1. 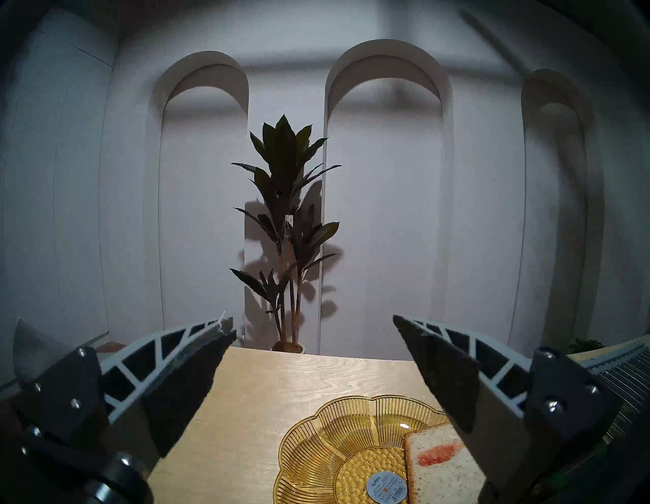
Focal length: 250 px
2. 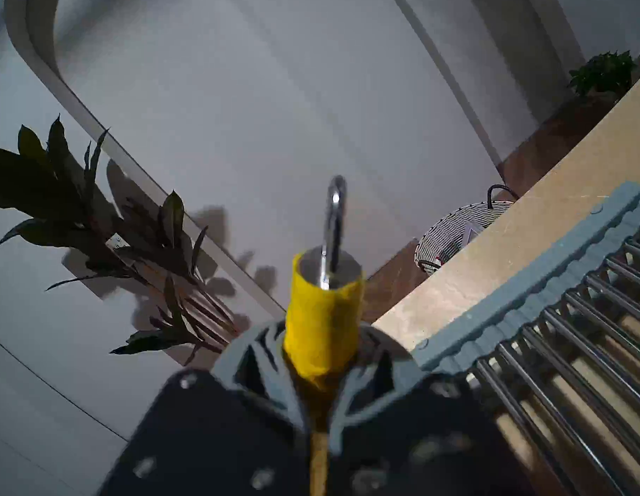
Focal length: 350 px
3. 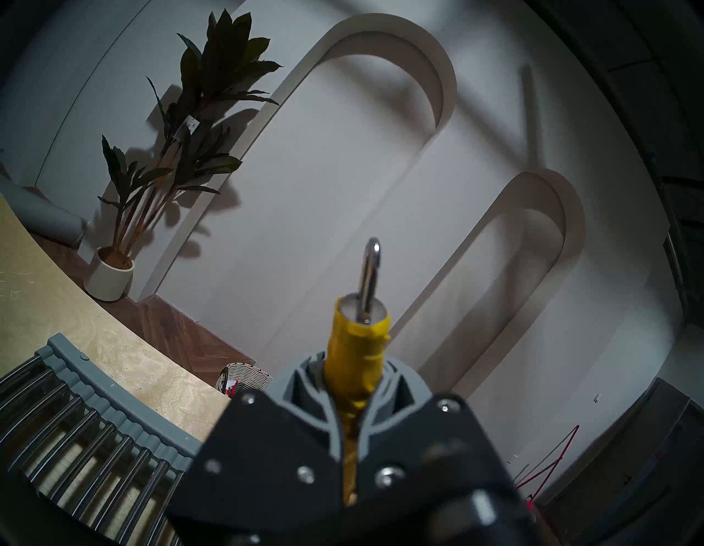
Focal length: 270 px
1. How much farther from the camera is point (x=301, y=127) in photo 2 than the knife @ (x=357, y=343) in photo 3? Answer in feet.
4.8 ft
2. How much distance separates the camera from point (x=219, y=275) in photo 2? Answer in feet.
about 4.9 ft
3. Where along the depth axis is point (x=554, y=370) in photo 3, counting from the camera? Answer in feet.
about 5.7 ft
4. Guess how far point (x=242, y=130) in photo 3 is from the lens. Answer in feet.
about 4.1 ft
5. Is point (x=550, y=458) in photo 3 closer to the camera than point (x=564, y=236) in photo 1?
no
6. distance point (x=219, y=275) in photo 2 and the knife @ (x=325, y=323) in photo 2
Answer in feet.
about 4.9 ft
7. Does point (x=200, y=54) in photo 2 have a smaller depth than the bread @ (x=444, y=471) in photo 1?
no
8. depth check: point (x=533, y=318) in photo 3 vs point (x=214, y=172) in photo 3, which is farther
point (x=533, y=318) in photo 3
